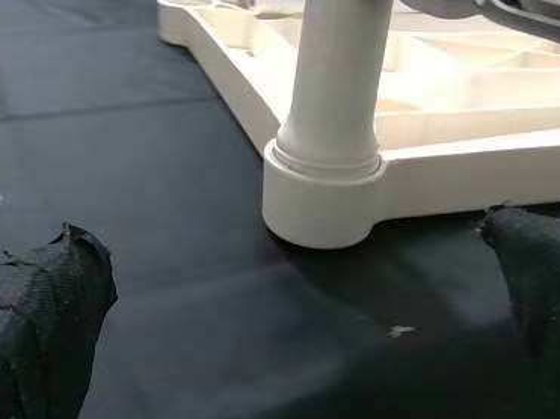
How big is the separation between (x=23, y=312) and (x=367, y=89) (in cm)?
20.2

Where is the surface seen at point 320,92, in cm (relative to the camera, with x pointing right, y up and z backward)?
(1.6, 4.8, -25.1)

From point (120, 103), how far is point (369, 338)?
0.865 ft

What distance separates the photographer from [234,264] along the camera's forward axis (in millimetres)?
269

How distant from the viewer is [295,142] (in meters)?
0.26

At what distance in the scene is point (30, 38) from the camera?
52.5 centimetres

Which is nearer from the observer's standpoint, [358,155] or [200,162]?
[358,155]

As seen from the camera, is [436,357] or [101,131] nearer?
[436,357]

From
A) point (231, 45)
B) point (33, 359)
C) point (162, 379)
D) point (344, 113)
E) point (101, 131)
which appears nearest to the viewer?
point (33, 359)

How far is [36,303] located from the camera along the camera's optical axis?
0.08 m

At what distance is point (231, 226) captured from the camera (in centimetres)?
29.6

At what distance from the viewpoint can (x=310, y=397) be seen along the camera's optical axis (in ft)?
0.68

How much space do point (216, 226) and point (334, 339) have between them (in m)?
0.09

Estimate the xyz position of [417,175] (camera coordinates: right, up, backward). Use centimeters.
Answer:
(6.5, 1.6, -29.3)

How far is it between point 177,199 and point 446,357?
0.508 ft

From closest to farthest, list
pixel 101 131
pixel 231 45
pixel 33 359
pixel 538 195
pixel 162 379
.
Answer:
pixel 33 359 < pixel 162 379 < pixel 538 195 < pixel 101 131 < pixel 231 45

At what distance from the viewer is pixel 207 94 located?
448 millimetres

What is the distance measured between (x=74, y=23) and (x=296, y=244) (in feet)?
1.34

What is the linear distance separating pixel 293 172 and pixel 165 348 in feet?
0.31

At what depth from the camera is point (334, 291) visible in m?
0.26

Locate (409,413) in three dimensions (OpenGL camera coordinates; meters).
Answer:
(0.045, -0.072, -0.216)

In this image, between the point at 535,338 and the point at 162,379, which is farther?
the point at 162,379

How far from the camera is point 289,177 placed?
26.6cm
